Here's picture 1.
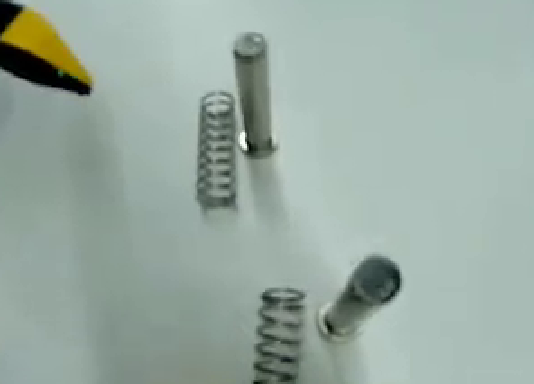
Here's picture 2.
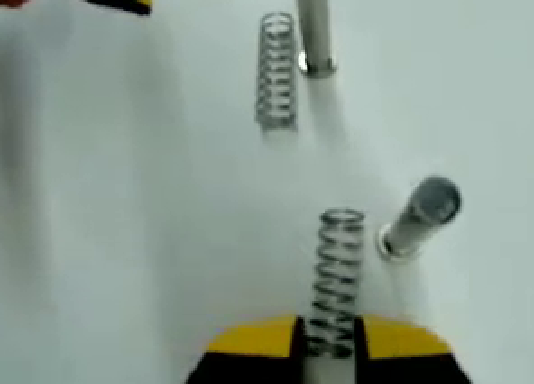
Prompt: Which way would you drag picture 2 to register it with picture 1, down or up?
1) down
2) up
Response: 1) down

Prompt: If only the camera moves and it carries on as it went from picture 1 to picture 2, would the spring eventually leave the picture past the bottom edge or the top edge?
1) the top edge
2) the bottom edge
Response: 1) the top edge

